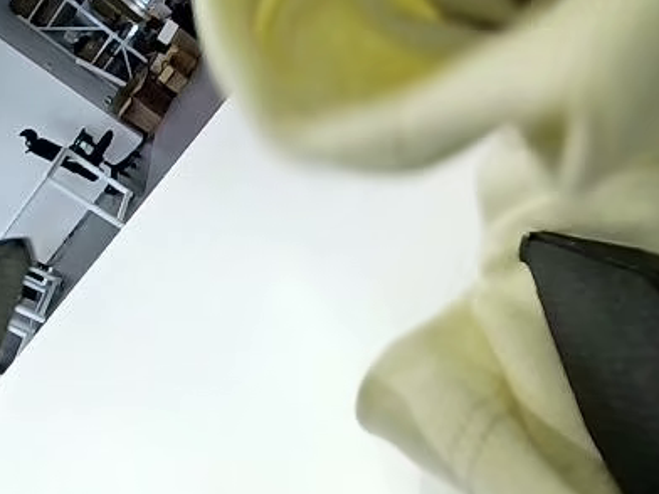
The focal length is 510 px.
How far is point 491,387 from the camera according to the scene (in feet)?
0.31

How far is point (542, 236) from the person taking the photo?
0.287ft

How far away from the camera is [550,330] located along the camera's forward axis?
0.289 ft

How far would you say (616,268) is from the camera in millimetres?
68

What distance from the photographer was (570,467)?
0.08 meters

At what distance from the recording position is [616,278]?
0.07 meters

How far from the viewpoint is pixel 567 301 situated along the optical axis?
0.08m
